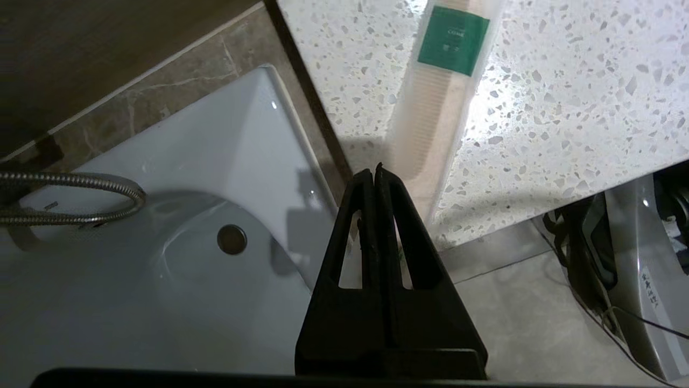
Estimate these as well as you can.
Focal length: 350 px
Input: ok so the spot at pixel column 441, row 227 and the spot at pixel column 591, row 339, which one is further away from the camera in this shot
Output: It's the spot at pixel column 591, row 339.
Input: Verify: the spot at pixel column 385, row 138 has smaller depth from the camera than the spot at pixel column 17, row 366.
Output: Yes
Input: Could you figure out which of the spot at pixel column 149, row 353 and the counter @ column 566, row 108 is farther away?
Output: The spot at pixel column 149, row 353, I'd say.
Input: Determine whether the spot at pixel column 278, row 208 is located at a distance greater than 20 cm from the camera.
Output: Yes
Input: Which is nearer to the camera, would you say: the comb packet @ column 435, row 91 or the spot at pixel column 672, row 235?
Output: The comb packet @ column 435, row 91, by the look of it.
Input: How far is the spot at pixel column 149, row 353 to the comb packet @ column 435, row 91?
Output: roughly 102.8 cm
